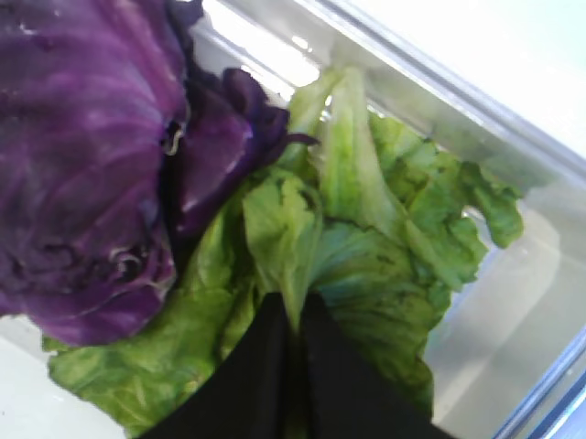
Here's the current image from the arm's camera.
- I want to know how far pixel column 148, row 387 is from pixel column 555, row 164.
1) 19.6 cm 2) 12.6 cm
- 2) 12.6 cm
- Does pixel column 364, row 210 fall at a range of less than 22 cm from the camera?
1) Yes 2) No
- 1) Yes
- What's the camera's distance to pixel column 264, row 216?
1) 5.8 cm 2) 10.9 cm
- 2) 10.9 cm
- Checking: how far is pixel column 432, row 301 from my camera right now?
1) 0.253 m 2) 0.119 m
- 2) 0.119 m
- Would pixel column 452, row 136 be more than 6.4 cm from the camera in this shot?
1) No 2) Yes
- 2) Yes
